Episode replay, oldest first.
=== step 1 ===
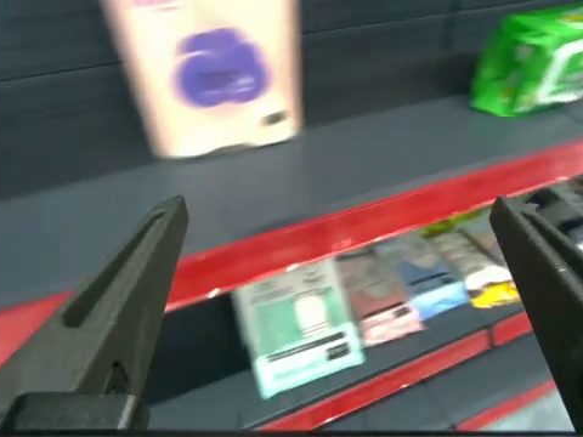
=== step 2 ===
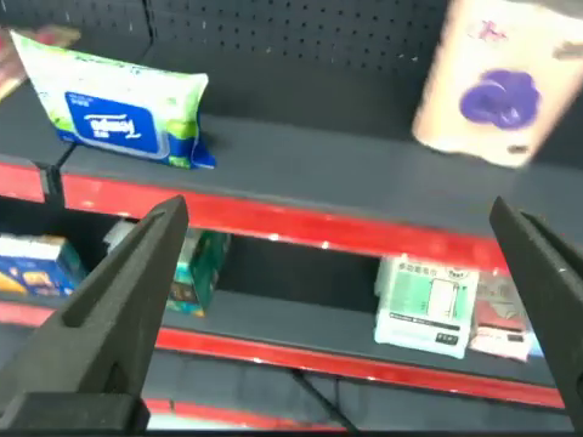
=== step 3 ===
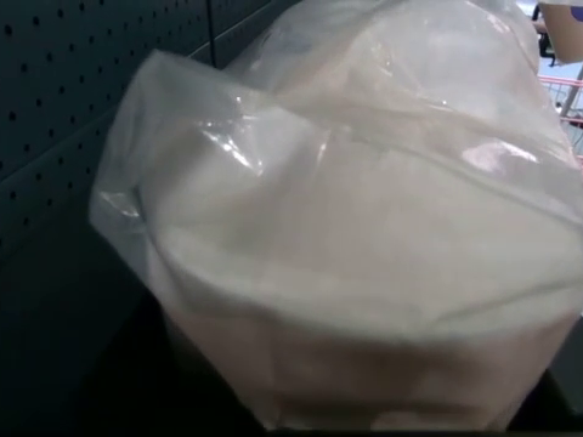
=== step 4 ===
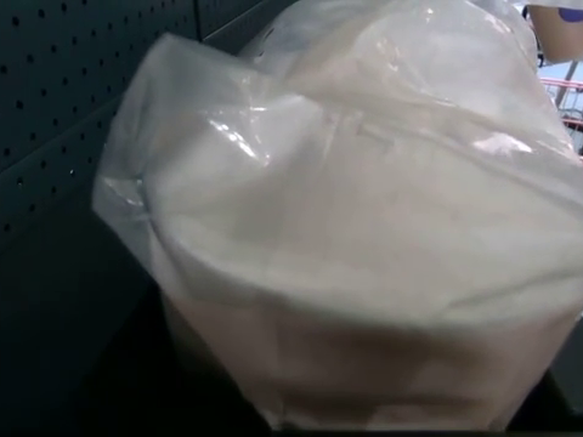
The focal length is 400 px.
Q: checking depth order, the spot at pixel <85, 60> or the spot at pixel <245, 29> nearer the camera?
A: The spot at pixel <85, 60>
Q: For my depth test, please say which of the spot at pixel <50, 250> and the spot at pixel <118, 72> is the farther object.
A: The spot at pixel <118, 72>
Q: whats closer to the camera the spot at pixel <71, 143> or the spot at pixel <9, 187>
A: The spot at pixel <9, 187>
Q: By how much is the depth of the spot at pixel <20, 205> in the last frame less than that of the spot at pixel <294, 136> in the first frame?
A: 16.6 cm
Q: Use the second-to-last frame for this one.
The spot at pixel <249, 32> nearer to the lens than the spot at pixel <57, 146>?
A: No
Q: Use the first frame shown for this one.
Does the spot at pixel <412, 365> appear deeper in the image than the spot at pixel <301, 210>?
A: Yes
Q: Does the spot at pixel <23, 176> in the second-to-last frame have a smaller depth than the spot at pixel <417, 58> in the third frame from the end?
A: Yes
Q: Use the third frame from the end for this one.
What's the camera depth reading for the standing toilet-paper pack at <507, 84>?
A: 43.3 cm
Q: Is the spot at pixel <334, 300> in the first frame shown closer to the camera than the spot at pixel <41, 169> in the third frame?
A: No
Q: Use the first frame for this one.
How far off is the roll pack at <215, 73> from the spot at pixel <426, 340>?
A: 59.1 cm
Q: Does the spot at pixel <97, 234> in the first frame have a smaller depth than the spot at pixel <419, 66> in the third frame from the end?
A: Yes
